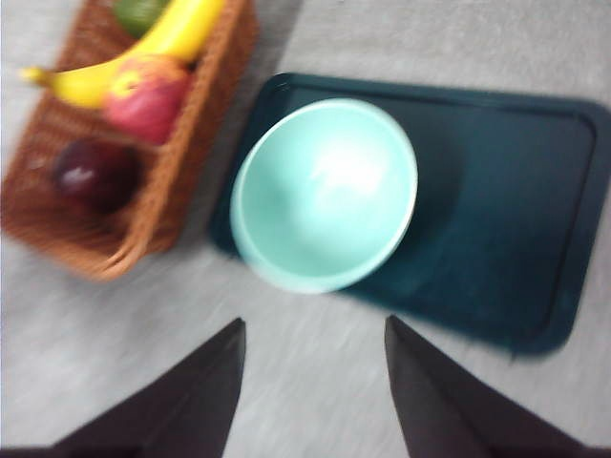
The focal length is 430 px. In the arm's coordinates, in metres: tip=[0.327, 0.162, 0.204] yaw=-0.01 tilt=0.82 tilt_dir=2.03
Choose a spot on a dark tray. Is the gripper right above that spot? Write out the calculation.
Dark tray: pixel (489, 264)
Spot straight below the gripper: (433, 359)
Error right in the picture ≈ 0.040 m
Error up in the picture ≈ 0.056 m
Picture right, in the arm's axes = (cos(yaw), sin(yaw)) = (cos(-0.01), sin(-0.01)) = (1.000, -0.010)
Picture up, in the arm's axes = (-sin(yaw), cos(yaw)) = (0.010, 1.000)
Move = error right × picture right + error up × picture up = 0.040 × (1.000, -0.010) + 0.056 × (0.010, 1.000) = (0.041, 0.056) m
New position = tip + move = (0.327, 0.162) + (0.041, 0.056) = (0.368, 0.218) m
Distance to move = √(0.041² + 0.056²) = 0.069 m
Lined up (within 0.02 m)? 0.069 ≥ 0.02, so no
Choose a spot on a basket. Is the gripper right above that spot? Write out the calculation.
Basket: pixel (100, 247)
Spot straight below the gripper: (433, 359)
Error right in the picture ≈ -0.248 m
Error up in the picture ≈ 0.089 m
Picture right, in the arm's axes = (cos(yaw), sin(yaw)) = (cos(-0.01), sin(-0.01)) = (1.000, -0.010)
Picture up, in the arm's axes = (-sin(yaw), cos(yaw)) = (0.010, 1.000)
Move = error right × picture right + error up × picture up = -0.248 × (1.000, -0.010) + 0.089 × (0.010, 1.000) = (-0.247, 0.091) m
New position = tip + move = (0.327, 0.162) + (-0.247, 0.091) = (0.080, 0.253) m
Distance to move = √((-0.247)² + 0.091²) = 0.263 m
Lined up (within 0.02 m)? 0.263 ≥ 0.02, so no
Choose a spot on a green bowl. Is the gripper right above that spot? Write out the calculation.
Green bowl: pixel (323, 197)
Spot straight below the gripper: (433, 359)
Error right in the picture ≈ -0.069 m
Error up in the picture ≈ 0.117 m
Picture right, in the arm's axes = (cos(yaw), sin(yaw)) = (cos(-0.01), sin(-0.01)) = (1.000, -0.010)
Picture up, in the arm's axes = (-sin(yaw), cos(yaw)) = (0.010, 1.000)
Move = error right × picture right + error up × picture up = -0.069 × (1.000, -0.010) + 0.117 × (0.010, 1.000) = (-0.068, 0.118) m
New position = tip + move = (0.327, 0.162) + (-0.068, 0.118) = (0.259, 0.280) m
Distance to move = √((-0.068)² + 0.118²) = 0.136 m
Lined up (within 0.02 m)? 0.136 ≥ 0.02, so no
